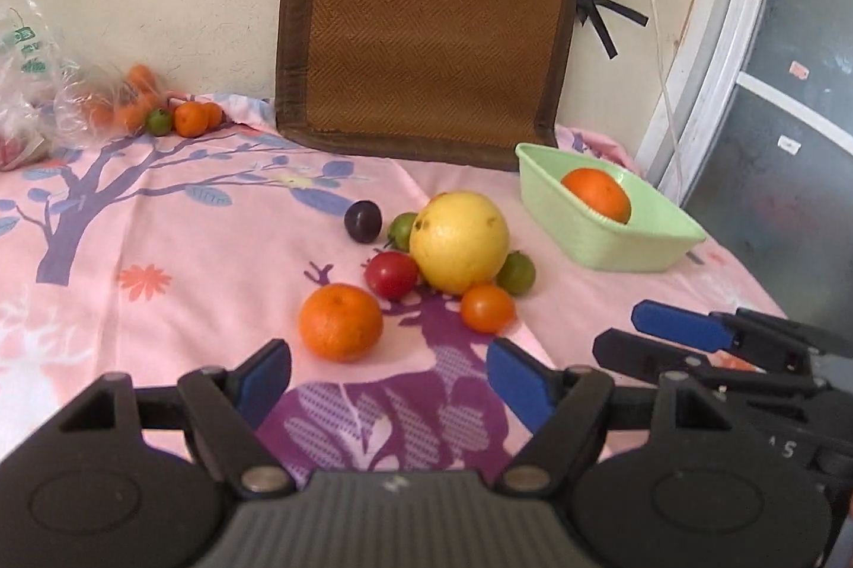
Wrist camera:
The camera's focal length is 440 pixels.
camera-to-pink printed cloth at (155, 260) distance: 23.9 centimetres
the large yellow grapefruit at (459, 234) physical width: 5.9 centimetres
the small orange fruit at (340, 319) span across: 4.1 centimetres
